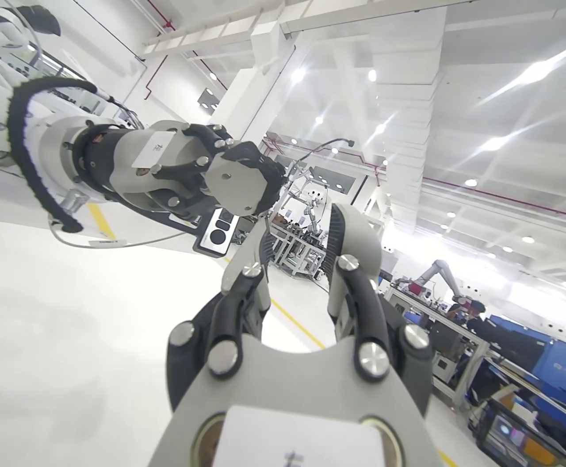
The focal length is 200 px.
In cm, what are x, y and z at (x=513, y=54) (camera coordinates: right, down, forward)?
(346.5, -265.8, 316.6)

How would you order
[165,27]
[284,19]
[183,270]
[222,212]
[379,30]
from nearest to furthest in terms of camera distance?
[222,212]
[183,270]
[379,30]
[284,19]
[165,27]

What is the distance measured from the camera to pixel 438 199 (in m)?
6.278

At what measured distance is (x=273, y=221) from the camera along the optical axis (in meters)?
4.755

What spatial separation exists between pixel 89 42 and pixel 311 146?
7019mm

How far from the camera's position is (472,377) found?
226.6 cm

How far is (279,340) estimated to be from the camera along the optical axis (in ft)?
1.901

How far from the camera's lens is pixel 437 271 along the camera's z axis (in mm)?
3050

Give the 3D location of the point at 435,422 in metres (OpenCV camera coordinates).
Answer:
(1.250, 1.887, 1.813)

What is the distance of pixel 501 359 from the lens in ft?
7.169

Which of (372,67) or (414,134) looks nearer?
(372,67)

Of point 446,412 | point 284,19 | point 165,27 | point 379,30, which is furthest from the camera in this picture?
point 165,27

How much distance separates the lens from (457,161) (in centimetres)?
515.5

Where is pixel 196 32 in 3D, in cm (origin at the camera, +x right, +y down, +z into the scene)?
(-294.2, -529.6, 561.4)

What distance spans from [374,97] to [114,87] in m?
7.813

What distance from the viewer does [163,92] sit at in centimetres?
667.0

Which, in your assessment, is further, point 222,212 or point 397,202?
point 397,202

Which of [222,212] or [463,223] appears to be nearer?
[222,212]

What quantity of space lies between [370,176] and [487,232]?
4037 mm

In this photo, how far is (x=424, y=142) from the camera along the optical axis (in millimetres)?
4777

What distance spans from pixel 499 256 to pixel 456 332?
5.204 m

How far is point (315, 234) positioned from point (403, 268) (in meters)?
4.216

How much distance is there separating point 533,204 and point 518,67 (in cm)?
327.6
